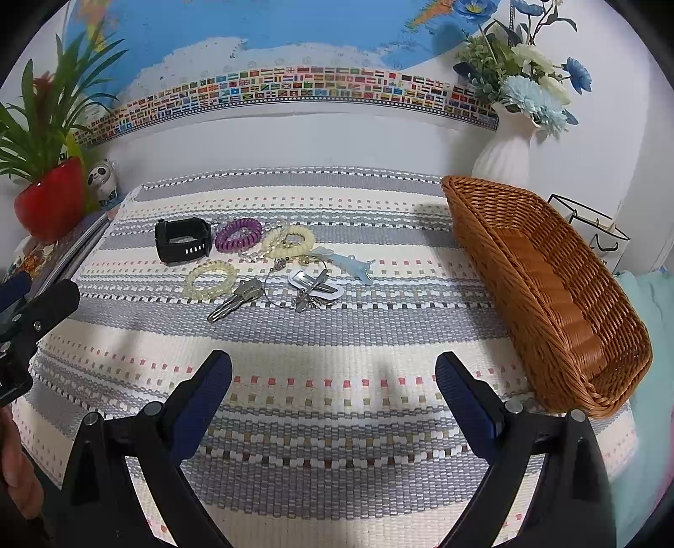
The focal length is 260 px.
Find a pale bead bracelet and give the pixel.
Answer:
(211, 279)

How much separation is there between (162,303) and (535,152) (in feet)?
2.059

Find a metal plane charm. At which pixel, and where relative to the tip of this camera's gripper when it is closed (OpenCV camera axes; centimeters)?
[314, 287], offset (-2.0, -3.0, 9.7)

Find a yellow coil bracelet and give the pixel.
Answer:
(289, 241)

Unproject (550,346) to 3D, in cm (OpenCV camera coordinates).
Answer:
(13.7, 4.2, 11.9)

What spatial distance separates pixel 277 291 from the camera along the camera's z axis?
22.5 cm

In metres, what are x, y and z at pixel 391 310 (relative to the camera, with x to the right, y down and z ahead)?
(0.046, 0.025, 0.213)

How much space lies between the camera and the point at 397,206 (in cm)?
33.7

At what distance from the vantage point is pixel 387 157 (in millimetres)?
387

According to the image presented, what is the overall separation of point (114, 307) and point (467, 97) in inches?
21.96

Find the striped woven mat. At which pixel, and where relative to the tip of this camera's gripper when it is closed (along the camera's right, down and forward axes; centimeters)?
(329, 371), offset (-0.6, 2.7, 4.4)

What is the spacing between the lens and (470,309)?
0.214m

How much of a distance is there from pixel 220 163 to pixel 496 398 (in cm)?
47.1

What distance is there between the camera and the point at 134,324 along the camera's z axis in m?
0.187

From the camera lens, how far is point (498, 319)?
206 millimetres

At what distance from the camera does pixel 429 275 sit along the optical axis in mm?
242

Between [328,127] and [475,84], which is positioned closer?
[475,84]

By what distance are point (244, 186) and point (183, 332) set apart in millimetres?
247

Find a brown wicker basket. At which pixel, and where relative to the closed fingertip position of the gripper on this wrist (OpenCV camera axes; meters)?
(544, 278), offset (0.234, -0.038, 0.095)

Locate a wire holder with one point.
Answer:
(590,224)

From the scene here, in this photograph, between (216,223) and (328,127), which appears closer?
(216,223)

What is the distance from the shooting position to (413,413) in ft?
0.496

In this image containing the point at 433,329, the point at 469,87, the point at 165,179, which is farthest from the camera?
the point at 165,179
